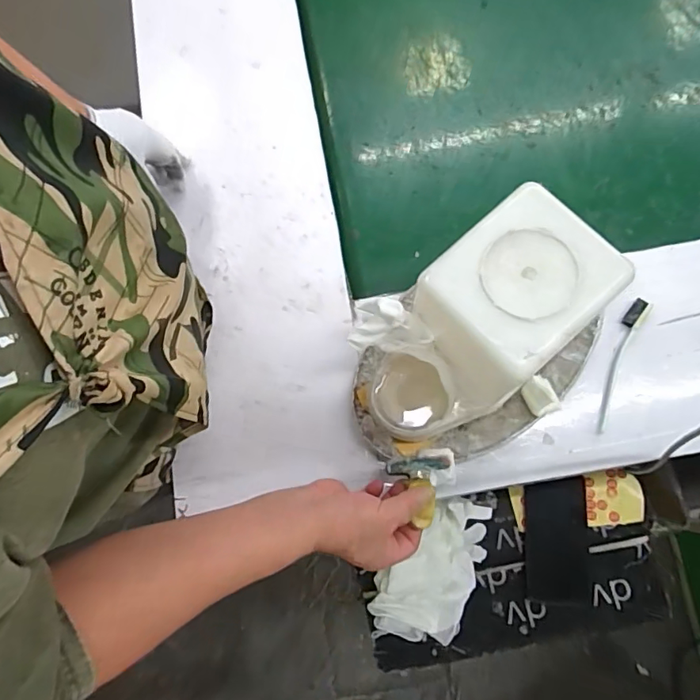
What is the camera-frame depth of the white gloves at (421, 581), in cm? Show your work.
Edges: (454, 498), (405, 639)
Actual size across the line of sight ≈ 19.2 cm
Size in pixels = √((454 − 405)² + (639 − 498)²) = 149 px
Focal length ≈ 500 px
Distance from the camera = focal length × actual size / size in pixels = 500 × 19.2 / 149 = 64.4 cm
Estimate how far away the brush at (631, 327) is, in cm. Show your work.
Edges: (648, 301), (596, 433)
Actual size across the line of sight ≈ 16.8 cm
Size in pixels = √((648 − 596)² + (433 − 301)²) = 142 px
Distance from the camera = focal length × actual size / size in pixels = 500 × 16.8 / 142 = 59.2 cm
